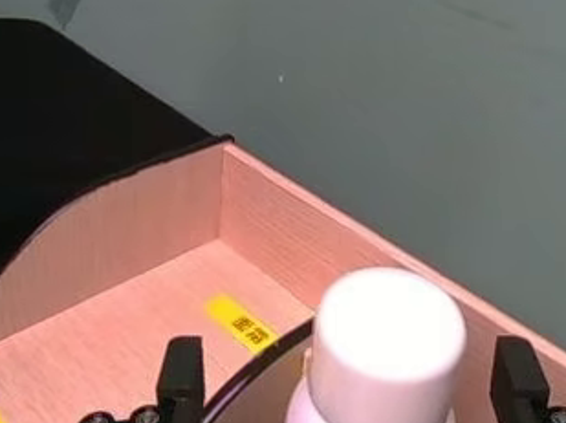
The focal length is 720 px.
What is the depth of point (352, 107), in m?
0.507
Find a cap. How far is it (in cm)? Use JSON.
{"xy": [387, 330], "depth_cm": 16.3}
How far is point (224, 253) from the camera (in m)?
0.350
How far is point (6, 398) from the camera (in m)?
0.263
